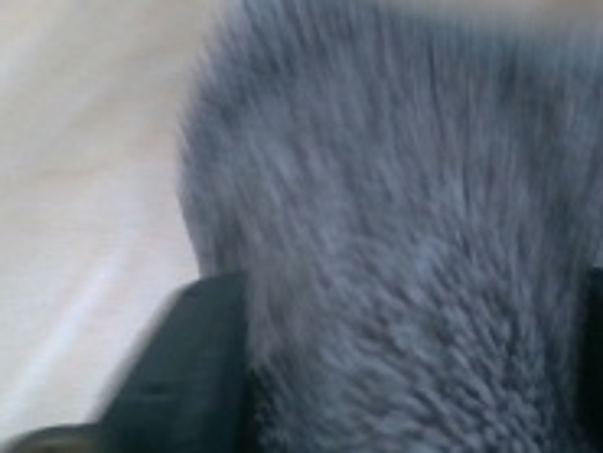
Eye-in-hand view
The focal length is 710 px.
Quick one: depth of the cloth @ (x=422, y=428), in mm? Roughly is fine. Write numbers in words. eighty-six millimetres
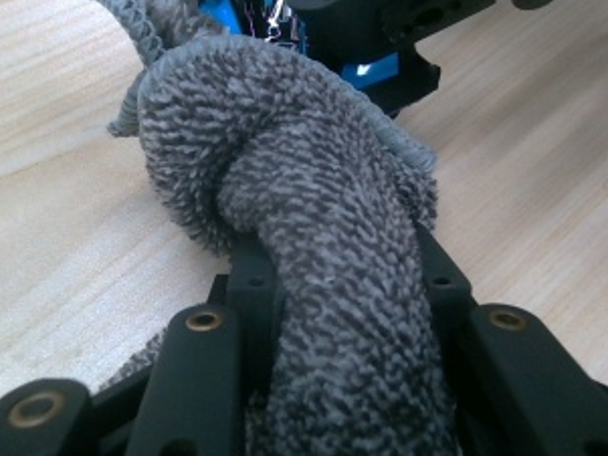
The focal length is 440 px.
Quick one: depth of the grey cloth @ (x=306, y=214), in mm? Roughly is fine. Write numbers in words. sixty-seven millimetres
